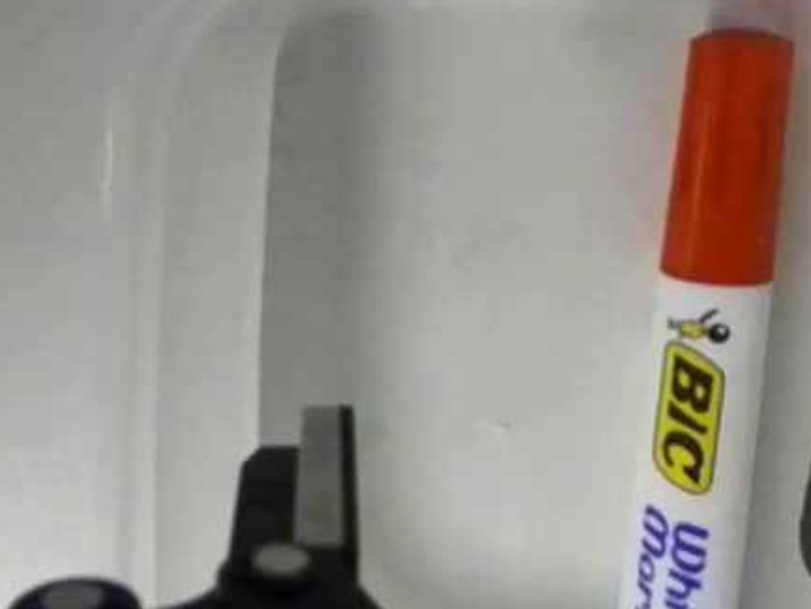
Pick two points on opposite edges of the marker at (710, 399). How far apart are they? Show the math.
Real span ≈ 1.6 cm
Endpoints: (653, 394), (758, 404)
Apparent span = √((758 − 653)² + (404 − 394)²) = 105 px
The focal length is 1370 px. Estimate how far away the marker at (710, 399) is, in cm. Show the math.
Depth = focal length × real span ÷ apparent span = 1370 × 1.6 ÷ 105 = 20.9 cm
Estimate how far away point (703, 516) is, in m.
0.215
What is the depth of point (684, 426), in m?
0.213
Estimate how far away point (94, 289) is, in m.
0.231
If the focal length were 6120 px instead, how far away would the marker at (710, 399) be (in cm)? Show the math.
Depth = focal length × real span ÷ apparent span = 6120 × 1.6 ÷ 105 = 93.3 cm
